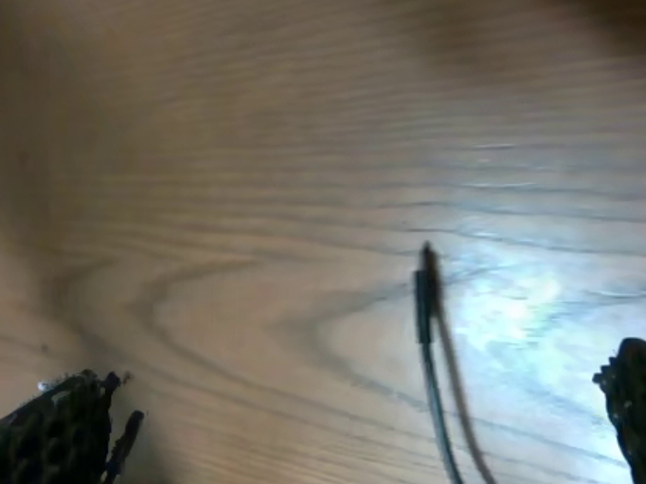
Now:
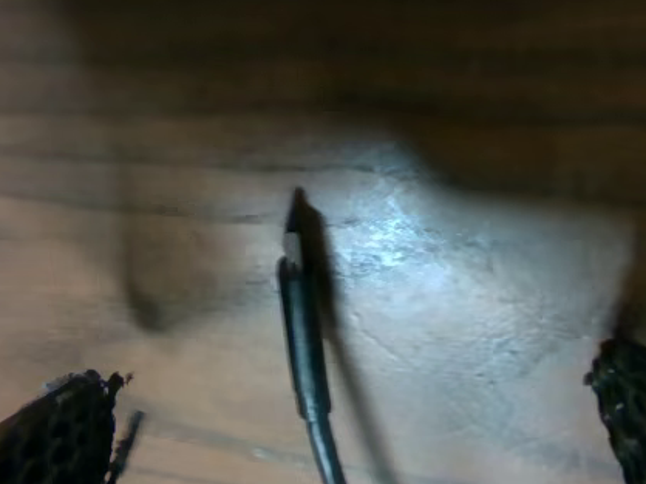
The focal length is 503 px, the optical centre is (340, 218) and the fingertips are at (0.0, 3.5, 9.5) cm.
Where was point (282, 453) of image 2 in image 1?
[408, 397]
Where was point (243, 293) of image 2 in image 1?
[397, 291]
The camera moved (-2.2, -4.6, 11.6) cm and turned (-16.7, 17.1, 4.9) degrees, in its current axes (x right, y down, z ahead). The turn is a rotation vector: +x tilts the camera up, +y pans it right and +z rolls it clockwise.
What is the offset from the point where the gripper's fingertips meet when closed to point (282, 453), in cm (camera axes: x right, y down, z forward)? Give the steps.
Match in image 1: (408, 397)
Lens distortion: small
Without the rotation = (408, 397) rotated by (16.7, -17.1, -4.9) degrees = (264, 243)
Disparity in y = 243 - 453 = -210 px
Pixels from centre = 243 - 218 = 25 px
Depth = (focal length * move down - pixels from centre * move ahead) / disparity = (503 * (-4.6) - 25 * 11.6) / (-210) = (-2313.8 - 290) / (-210) = -2603.8 / (-210) = 12.4 cm
Right of the camera = (x - centre x) * depth / focal length = (282 - 340) * 12.4 / 503 = -1.4 cm
Down from the camera = (y - centre y) * depth / focal length = (453 - 218) * 12.4 / 503 = 5.8 cm
Offset = (right, down, depth) - fingertips = (-1.4, 5.8, 12.4) - (0.0, 3.5, 9.5) = (-1.4, 2.3, 2.9) cm
Between the fingers? no
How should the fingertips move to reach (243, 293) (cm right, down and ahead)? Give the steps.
Match in image 1: (397, 291)
Lens distortion: small
Without the rotation = (397, 291) rotated by (16.7, -17.1, -4.9) degrees = (244, 144)
Disparity in y = 144 - 293 = -149 px
Pixels from centre = 144 - 218 = -74 px
Depth = (focal length * move down - pixels from centre * move ahead) / disparity = (503 * (-4.6) - (-74) * 11.6) / (-149) = (-2313.8 - (-858.4)) / (-149) = -1455.4 / (-149) = 9.8 cm
Right of the camera = (x - centre x) * depth / focal length = (243 - 340) * 9.8 / 503 = -1.9 cm
Down from the camera = (y - centre y) * depth / focal length = (293 - 218) * 9.8 / 503 = 1.5 cm
Offset = (right, down, depth) - fingertips = (-1.9, 1.5, 9.8) - (0.0, 3.5, 9.5) = (-1.9, -2.0, 0.3) cm
Between the fingers? maybe
